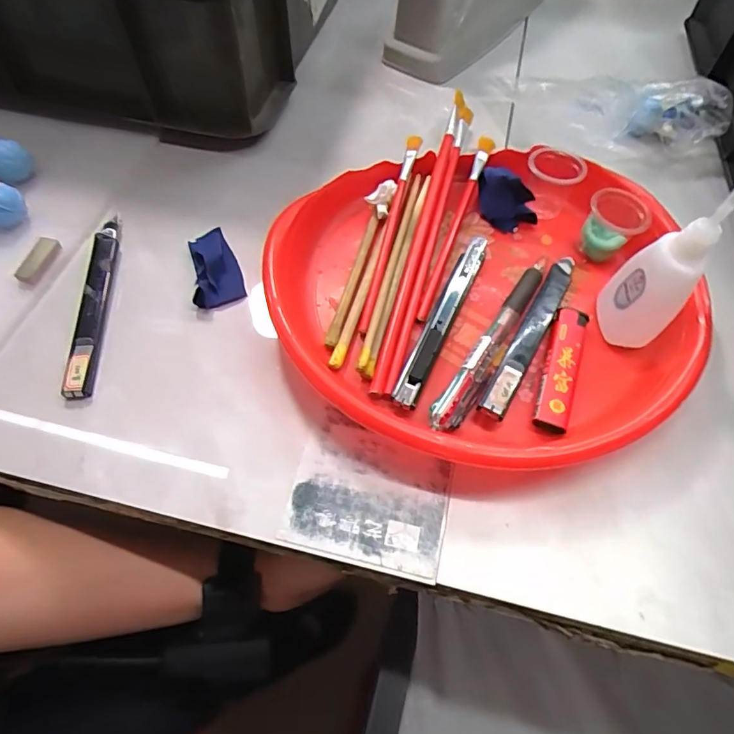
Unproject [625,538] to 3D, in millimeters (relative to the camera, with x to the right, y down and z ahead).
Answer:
(130, 86, 247)

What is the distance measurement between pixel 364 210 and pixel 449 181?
6.5 cm

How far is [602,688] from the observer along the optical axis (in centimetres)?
33.4

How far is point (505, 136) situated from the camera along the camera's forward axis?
1.325 feet

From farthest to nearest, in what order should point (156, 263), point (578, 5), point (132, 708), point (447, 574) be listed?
point (578, 5), point (132, 708), point (156, 263), point (447, 574)

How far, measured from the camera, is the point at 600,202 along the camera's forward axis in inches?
12.29

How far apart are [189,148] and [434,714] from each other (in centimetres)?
46.6

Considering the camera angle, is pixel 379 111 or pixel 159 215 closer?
pixel 159 215

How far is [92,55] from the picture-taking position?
0.363m

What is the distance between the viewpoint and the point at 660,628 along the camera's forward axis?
0.224 metres

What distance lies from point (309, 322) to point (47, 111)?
31.6cm

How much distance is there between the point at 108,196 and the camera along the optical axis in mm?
380

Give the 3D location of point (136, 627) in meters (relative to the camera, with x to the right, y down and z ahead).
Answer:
(-0.141, 0.158, 0.299)

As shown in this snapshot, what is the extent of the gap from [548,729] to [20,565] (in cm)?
35.3

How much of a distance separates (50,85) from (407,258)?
12.87 inches

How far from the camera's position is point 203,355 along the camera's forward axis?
30.1 cm

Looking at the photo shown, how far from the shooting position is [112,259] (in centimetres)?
32.1

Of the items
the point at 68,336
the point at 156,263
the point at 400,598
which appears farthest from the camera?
the point at 400,598

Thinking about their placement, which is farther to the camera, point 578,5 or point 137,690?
point 578,5

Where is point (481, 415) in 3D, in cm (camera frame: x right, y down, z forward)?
(6.4, 2.7, 27.3)

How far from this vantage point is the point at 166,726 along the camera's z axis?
40.1 cm

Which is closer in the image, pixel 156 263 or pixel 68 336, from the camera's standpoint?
pixel 68 336

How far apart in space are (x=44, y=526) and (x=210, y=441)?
113mm
